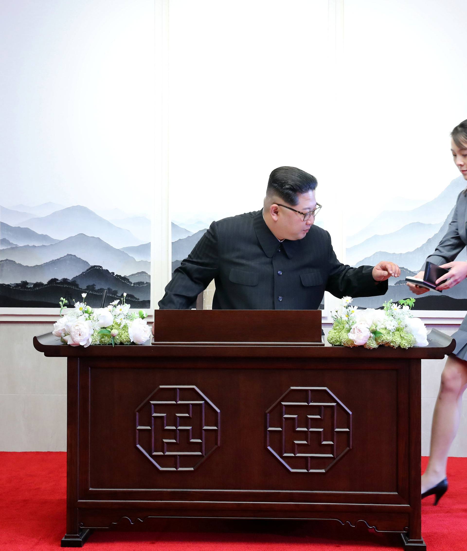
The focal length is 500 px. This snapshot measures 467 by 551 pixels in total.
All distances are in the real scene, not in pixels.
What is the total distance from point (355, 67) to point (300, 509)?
10.3ft

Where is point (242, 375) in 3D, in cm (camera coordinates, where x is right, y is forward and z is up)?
(4, 221, -44)

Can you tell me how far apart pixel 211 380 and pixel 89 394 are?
547 millimetres

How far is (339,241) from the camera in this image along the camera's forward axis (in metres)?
3.84

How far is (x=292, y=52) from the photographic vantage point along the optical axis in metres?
3.81

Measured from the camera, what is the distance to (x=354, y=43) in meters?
3.80

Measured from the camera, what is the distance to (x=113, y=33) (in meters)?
3.88

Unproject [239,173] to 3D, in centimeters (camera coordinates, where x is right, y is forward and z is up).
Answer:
(5, 382, 78)

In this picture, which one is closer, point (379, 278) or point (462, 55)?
point (379, 278)

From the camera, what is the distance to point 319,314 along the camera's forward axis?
7.20 feet

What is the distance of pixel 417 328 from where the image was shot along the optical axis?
2.13 meters

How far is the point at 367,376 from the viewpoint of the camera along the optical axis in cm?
219

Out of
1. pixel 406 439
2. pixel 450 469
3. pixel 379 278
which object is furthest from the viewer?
pixel 450 469

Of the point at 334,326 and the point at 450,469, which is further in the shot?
the point at 450,469

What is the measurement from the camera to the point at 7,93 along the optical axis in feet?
12.8

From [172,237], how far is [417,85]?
218 centimetres

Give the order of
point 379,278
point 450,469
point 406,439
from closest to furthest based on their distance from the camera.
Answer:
point 406,439 < point 379,278 < point 450,469

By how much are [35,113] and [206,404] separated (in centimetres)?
287

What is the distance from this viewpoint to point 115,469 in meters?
2.23

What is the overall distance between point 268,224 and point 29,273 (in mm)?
2067

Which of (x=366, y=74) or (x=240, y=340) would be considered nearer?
(x=240, y=340)

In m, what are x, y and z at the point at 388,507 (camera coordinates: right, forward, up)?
(0.67, 2.15, -1.00)

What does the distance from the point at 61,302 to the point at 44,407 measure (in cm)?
186
